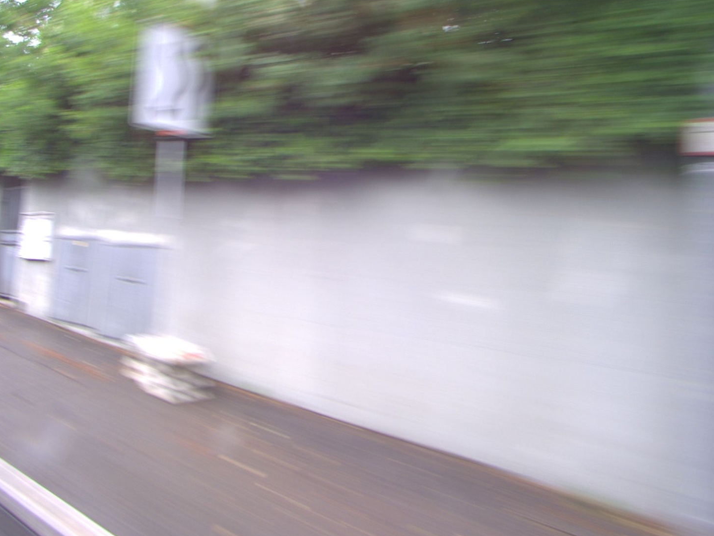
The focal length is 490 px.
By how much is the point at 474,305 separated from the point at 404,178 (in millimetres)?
1217

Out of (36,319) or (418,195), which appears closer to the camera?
(418,195)

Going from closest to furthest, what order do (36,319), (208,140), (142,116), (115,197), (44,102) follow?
(142,116) < (208,140) < (44,102) < (115,197) < (36,319)

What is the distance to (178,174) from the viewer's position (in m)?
5.57

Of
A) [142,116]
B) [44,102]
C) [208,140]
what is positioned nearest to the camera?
[142,116]

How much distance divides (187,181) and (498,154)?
358cm

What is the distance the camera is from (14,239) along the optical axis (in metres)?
8.20

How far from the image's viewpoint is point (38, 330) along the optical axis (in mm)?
6487

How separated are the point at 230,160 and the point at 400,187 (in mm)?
1705

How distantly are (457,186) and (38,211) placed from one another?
6936 mm

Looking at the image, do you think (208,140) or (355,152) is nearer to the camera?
(355,152)

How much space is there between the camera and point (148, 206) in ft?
19.5

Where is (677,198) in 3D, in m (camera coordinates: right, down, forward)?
(2.06, -0.43, 3.30)

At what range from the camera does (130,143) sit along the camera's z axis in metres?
5.55

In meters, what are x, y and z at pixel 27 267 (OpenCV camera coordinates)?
(-5.41, -0.01, 7.64)

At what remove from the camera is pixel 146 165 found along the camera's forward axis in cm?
550

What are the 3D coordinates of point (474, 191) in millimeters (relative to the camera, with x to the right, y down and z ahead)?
(931, -587, 3939)

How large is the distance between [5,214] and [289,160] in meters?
7.10

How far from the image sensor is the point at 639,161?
3.44 m

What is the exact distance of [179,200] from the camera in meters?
5.70

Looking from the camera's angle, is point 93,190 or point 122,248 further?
point 93,190

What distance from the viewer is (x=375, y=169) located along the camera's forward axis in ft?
14.4

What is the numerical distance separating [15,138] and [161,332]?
148 inches
